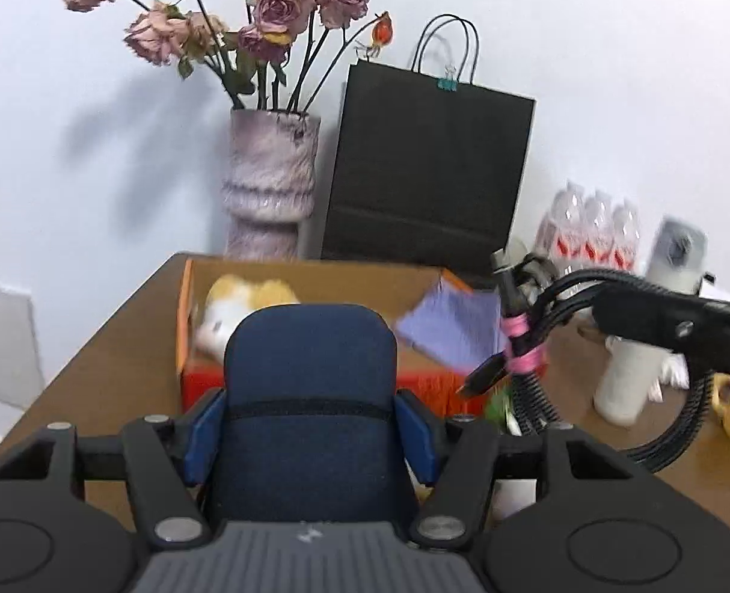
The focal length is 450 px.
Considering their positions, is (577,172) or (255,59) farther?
(577,172)

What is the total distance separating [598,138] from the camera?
0.658 meters

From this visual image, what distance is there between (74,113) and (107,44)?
134mm

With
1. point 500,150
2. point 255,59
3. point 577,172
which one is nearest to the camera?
point 255,59

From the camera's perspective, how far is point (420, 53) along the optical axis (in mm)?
594

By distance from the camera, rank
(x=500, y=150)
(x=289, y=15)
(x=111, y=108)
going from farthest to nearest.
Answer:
(x=111, y=108) → (x=500, y=150) → (x=289, y=15)

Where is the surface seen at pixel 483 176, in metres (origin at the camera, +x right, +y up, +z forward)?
(0.161, 0.158, 0.573)

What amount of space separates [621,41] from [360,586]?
2.779ft

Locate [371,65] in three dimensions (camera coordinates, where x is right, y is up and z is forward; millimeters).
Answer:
(14, 297, 527)

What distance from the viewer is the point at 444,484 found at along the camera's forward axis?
0.076 meters

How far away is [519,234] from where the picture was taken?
28.52 inches

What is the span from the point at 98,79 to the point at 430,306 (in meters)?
0.641

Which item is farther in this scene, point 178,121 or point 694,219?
point 694,219

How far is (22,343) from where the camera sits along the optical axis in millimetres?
765

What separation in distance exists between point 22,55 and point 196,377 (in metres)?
0.746

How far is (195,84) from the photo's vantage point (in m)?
0.607

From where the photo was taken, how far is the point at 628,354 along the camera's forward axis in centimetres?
43.1

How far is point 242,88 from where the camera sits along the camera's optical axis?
505 mm

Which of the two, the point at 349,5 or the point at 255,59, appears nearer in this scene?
the point at 349,5

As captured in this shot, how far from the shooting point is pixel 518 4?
0.570 metres

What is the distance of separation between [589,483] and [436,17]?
0.684m

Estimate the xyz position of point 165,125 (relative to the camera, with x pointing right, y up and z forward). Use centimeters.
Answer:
(-31.4, 27.5, 62.9)

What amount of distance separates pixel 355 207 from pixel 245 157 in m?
0.157
